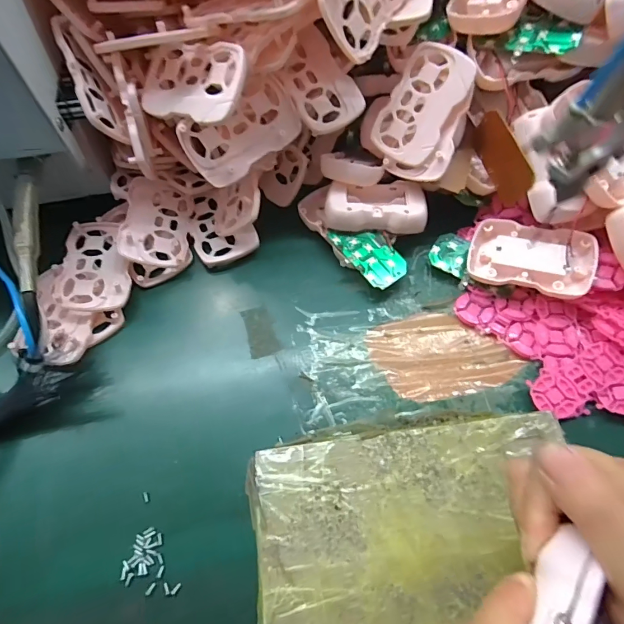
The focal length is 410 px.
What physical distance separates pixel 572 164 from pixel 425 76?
17.8 cm

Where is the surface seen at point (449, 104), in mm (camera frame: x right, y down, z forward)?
(108, -163, 320)

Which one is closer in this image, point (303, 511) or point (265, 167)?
point (303, 511)

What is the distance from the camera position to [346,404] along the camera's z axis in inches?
11.93

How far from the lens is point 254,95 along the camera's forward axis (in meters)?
0.308

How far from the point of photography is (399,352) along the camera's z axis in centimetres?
32.3

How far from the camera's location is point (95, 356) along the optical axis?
327mm

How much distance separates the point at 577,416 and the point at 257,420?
0.233m

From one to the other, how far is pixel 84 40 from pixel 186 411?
0.916ft

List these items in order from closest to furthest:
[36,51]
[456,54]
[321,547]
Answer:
[321,547] → [36,51] → [456,54]

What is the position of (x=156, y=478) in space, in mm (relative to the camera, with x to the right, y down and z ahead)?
(-106, 114, 281)

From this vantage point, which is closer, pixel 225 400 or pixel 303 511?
pixel 303 511

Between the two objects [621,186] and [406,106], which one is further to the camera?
[406,106]

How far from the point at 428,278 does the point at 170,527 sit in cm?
27.3

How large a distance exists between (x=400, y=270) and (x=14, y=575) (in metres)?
0.337

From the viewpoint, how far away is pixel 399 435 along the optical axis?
0.882 ft

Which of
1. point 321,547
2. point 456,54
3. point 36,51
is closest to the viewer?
point 321,547

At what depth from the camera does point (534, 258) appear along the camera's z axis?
319 mm

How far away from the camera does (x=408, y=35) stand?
1.036 ft

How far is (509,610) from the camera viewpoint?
148mm

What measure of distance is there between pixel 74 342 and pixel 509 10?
41.3 centimetres

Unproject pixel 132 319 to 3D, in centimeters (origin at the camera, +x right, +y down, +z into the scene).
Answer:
(-15.0, 0.7, 34.3)

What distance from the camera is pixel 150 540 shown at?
0.261 m
